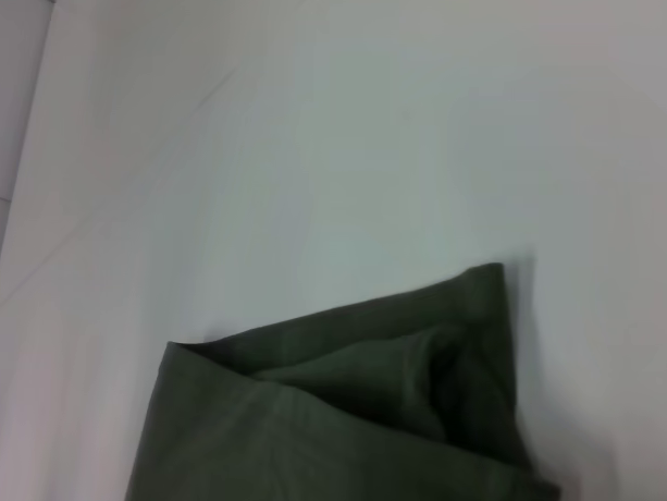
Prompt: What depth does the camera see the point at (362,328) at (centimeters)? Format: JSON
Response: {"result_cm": 28.9}

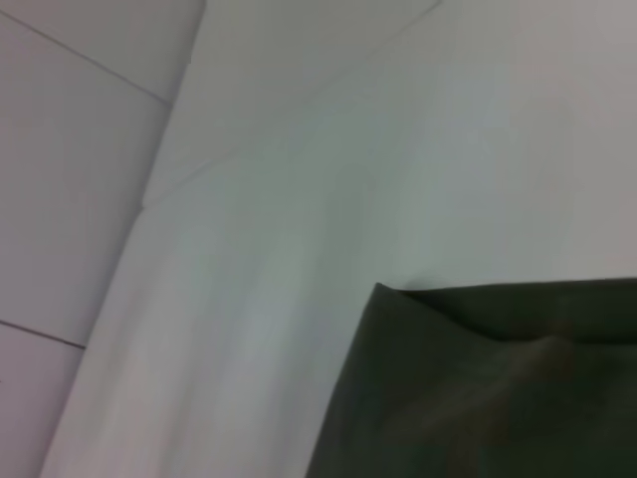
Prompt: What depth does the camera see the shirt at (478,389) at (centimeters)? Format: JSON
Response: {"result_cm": 25.0}

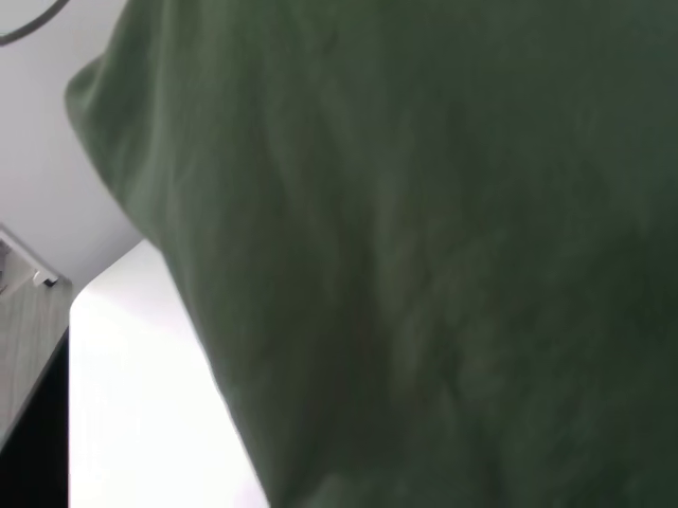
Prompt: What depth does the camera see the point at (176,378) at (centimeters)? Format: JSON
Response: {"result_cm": 45.0}

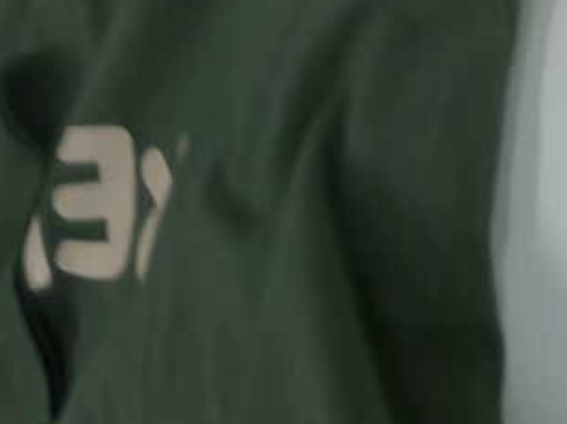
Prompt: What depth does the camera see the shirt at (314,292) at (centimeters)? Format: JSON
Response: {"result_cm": 24.6}

